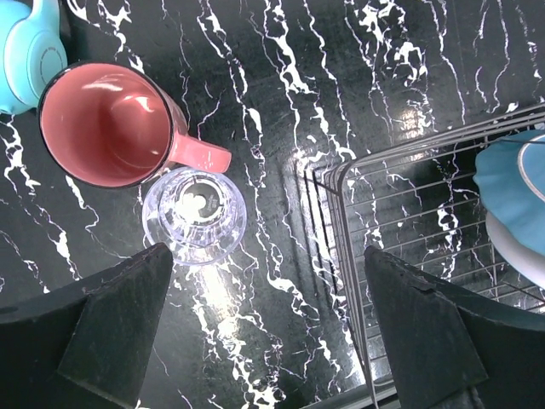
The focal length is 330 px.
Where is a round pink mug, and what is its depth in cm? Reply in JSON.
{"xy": [112, 128], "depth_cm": 32.5}
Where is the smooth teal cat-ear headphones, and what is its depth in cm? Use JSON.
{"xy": [32, 54], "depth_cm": 25.2}
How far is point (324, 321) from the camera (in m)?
0.408
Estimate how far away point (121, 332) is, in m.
0.098
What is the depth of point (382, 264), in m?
0.127
